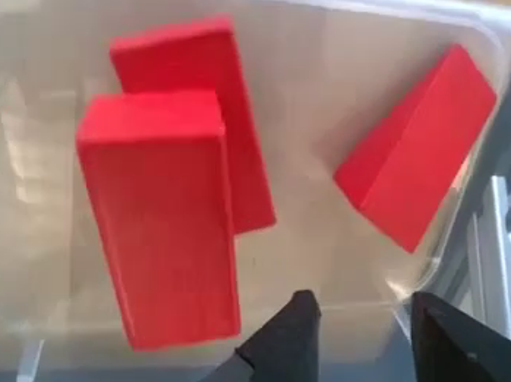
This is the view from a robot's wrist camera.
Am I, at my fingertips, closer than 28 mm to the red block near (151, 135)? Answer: No.
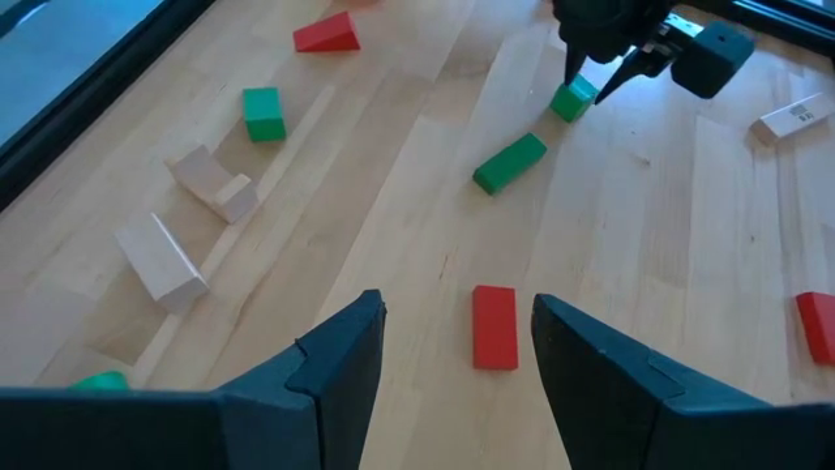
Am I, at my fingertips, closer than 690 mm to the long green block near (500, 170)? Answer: Yes.
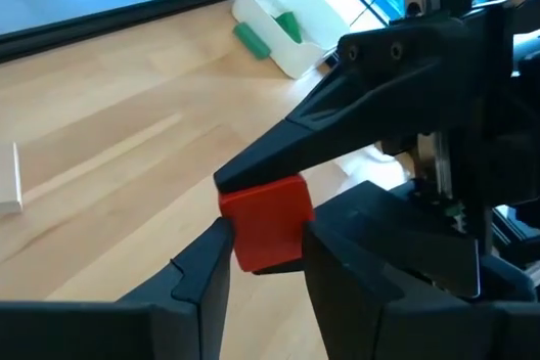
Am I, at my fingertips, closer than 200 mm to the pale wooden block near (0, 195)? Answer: No.
